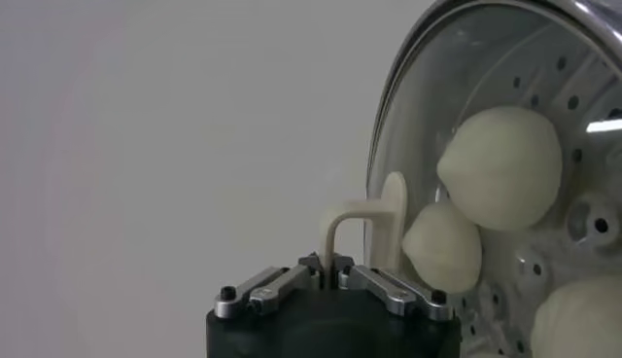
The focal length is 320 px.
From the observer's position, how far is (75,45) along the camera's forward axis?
44.0 centimetres

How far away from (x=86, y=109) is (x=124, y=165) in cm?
9.5

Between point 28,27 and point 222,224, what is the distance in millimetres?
380

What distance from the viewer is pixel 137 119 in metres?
0.451

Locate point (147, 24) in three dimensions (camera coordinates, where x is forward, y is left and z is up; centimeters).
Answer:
(44.2, 23.1, 21.6)

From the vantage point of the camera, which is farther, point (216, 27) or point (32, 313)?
point (32, 313)

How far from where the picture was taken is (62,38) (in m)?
0.440

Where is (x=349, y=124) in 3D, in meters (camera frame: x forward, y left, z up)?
(0.484, -0.056, 0.085)

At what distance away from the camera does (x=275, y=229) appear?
493 mm

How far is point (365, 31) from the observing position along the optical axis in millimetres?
473

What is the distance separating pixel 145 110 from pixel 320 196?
0.922 ft

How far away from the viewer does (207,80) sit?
0.456m

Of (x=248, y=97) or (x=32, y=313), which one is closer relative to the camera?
(x=248, y=97)

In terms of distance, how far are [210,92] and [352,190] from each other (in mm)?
255

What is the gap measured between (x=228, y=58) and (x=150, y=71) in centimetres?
11.1

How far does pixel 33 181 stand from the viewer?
1.562ft

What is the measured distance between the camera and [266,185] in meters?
0.481

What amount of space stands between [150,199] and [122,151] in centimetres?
7.9

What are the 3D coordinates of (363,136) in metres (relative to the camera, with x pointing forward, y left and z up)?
(0.487, -0.078, 0.066)

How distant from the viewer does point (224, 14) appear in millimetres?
451
